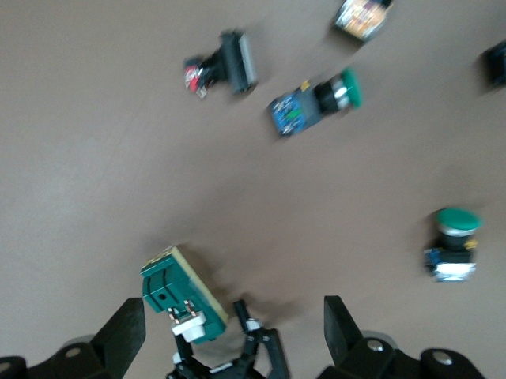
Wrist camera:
Gripper needs to go left or right to reach the green button at (x=457, y=219)? Answer in JSON.
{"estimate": "right"}

So how far away from us is the green button at (x=457, y=219) in this picture? Use millimetres. Answer in JSON.
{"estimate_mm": 309}

wrist view, fingers at the green button at (x=457, y=219), up or down? Answer in JSON.
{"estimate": "up"}

